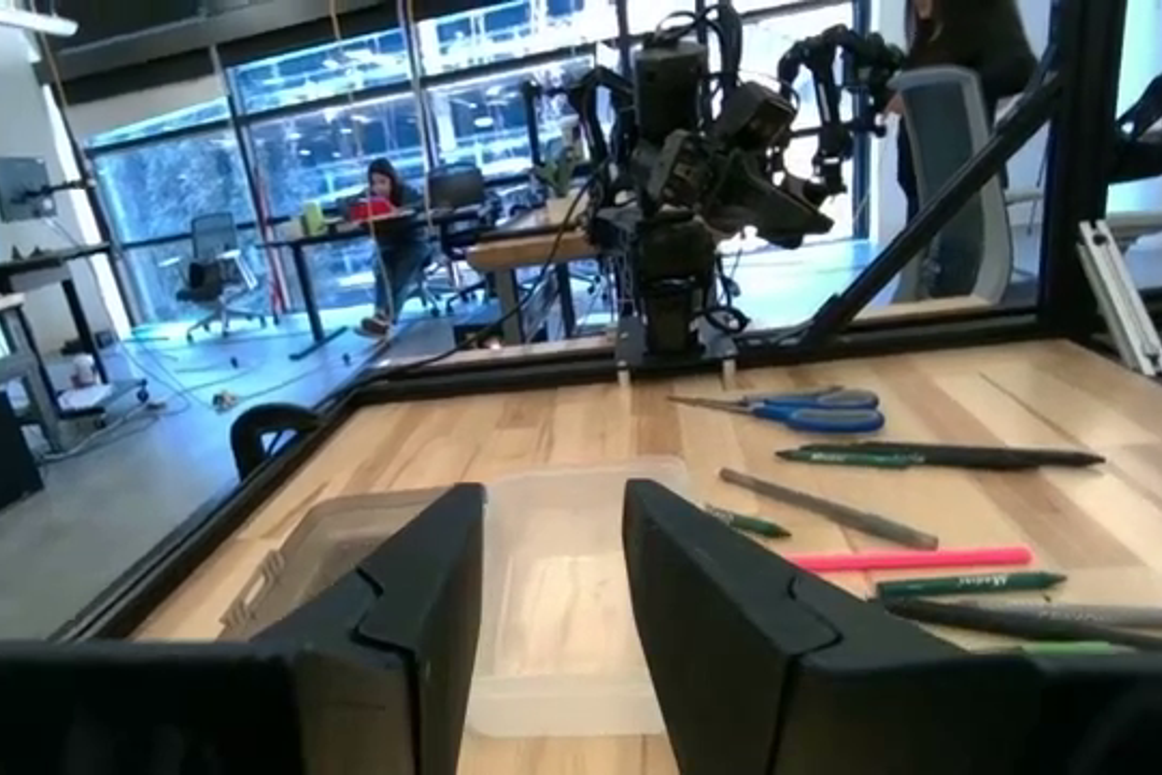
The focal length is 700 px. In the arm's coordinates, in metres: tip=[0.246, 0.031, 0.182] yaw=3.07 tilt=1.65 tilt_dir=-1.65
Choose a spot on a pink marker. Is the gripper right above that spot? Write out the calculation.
Pink marker: pixel (997, 556)
Spot straight below the gripper: below the image
Offset right in the image ≈ 0.239 m
Offset up in the image ≈ 0.240 m
Image right, in the arm's axes = (cos(yaw), sin(yaw)) = (cos(3.07), sin(3.07)) = (-0.997, 0.072)
Image up, in the arm's axes = (-sin(yaw), cos(yaw)) = (-0.072, -0.997)
Move = offset right × image right + offset up × image up = 0.239 × (-0.997, 0.072) + 0.240 × (-0.072, -0.997) = (-0.256, -0.222) m
New position = tip + move = (0.246, 0.031) + (-0.256, -0.222) = (-0.010, -0.191) m
Length of the move = √((-0.256)² + (-0.222)²) = 0.339 m
Lined up (within 0.02 m)? 0.339 ≥ 0.02, so no
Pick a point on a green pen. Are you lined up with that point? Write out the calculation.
Green pen: pixel (1036, 580)
Spot straight below the gripper: below the image
Offset right in the image ≈ 0.242 m
Offset up in the image ≈ 0.215 m
Image right, in the arm's axes = (cos(yaw), sin(yaw)) = (cos(3.07), sin(3.07)) = (-0.997, 0.072)
Image up, in the arm's axes = (-sin(yaw), cos(yaw)) = (-0.072, -0.997)
Move = offset right × image right + offset up × image up = 0.242 × (-0.997, 0.072) + 0.215 × (-0.072, -0.997) = (-0.257, -0.197) m
New position = tip + move = (0.246, 0.031) + (-0.257, -0.197) = (-0.011, -0.166) m
Length of the move = √((-0.257)² + (-0.197)²) = 0.324 m
Lined up (within 0.02 m)? 0.324 ≥ 0.02, so no
